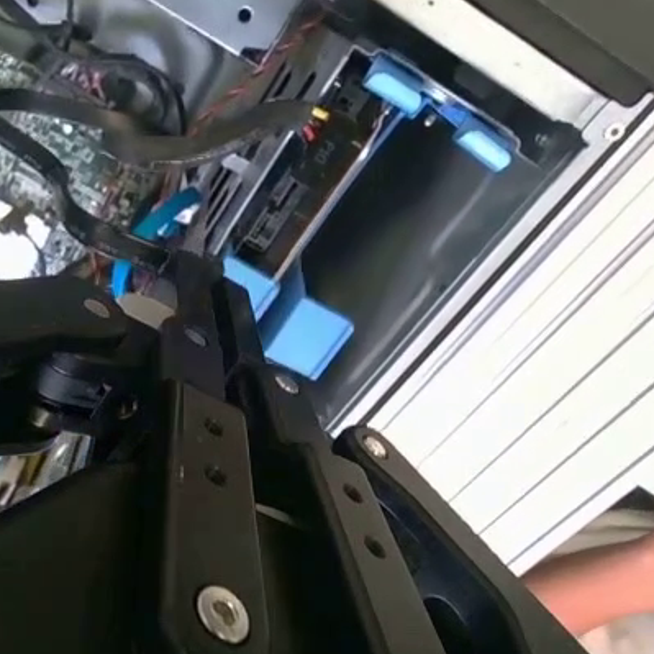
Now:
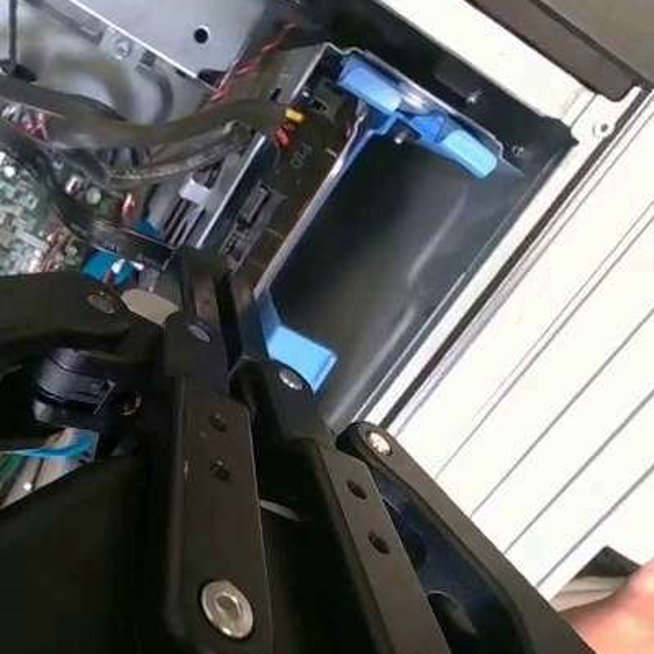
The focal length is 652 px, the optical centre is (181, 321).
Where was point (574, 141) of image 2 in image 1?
[584, 144]
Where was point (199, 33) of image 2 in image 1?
[242, 13]
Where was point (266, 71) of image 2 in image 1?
[306, 48]
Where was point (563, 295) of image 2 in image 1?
[606, 254]
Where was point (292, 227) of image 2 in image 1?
[318, 210]
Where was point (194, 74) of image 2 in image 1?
[236, 52]
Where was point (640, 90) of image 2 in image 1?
[653, 97]
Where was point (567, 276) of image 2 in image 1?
[613, 235]
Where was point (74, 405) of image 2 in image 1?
on the gripper
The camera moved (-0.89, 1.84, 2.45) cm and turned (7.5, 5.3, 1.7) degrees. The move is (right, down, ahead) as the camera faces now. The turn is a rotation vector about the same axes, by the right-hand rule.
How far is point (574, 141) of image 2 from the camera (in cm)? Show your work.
Match in image 1: (584, 144)
Lens distortion: small
With the camera's turn undone = (584, 144) rotated by (-7.5, -5.3, -1.7) degrees = (492, 229)
Parallax in y = 229 − 141 = 88 px
Pixels from centre = 229 − 321 = -92 px
Depth = (focal length × move down − pixels from centre × move ahead) ÷ parallax = (652 × 1.84 − (-92) × 2.45) ÷ 88 = (1199.68 − (-225.4)) ÷ 88 = 1425.08 ÷ 88 = 16.2 cm
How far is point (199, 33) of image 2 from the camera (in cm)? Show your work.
Match in image 1: (242, 13)
Lens distortion: small
With the camera's turn undone = (242, 13) rotated by (-7.5, -5.3, -1.7) degrees = (172, 112)
Parallax in y = 112 − 33 = 79 px
Pixels from centre = 112 − 321 = -209 px
Depth = (focal length × move down − pixels from centre × move ahead) ÷ parallax = (652 × 1.84 − (-209) × 2.45) ÷ 79 = (1199.68 − (-512.05)) ÷ 79 = 1711.73 ÷ 79 = 21.7 cm
